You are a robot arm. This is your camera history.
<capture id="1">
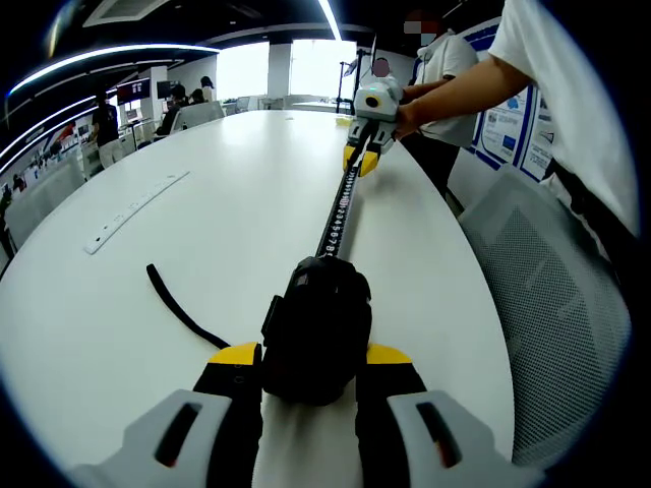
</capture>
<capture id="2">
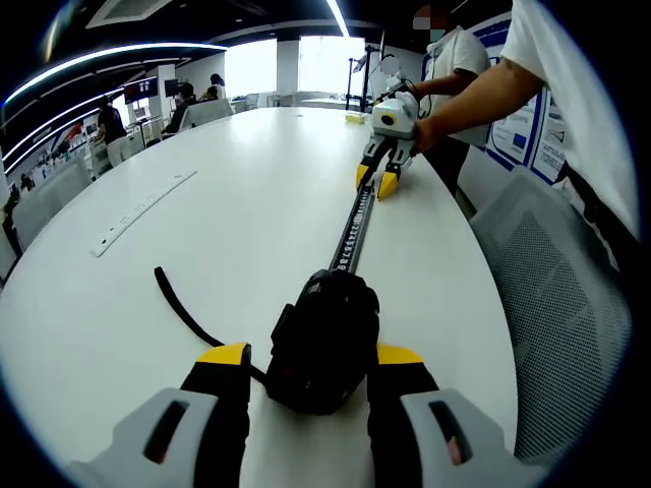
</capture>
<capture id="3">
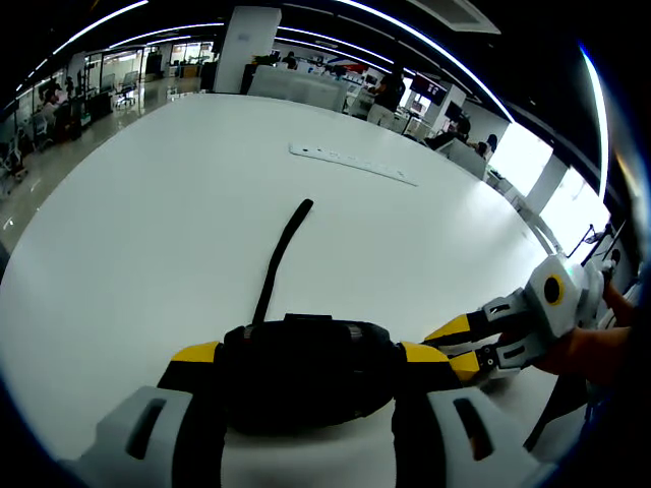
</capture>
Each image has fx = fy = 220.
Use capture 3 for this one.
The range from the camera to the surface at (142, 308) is 12.3 centimetres.
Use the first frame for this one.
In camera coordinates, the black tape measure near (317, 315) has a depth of 8.9 centimetres.
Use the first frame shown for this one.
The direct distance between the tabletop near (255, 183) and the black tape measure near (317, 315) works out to 33.9 centimetres.
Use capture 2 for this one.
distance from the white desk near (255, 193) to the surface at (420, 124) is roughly 34.8 centimetres
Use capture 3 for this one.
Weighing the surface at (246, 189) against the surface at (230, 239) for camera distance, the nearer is the surface at (230, 239).
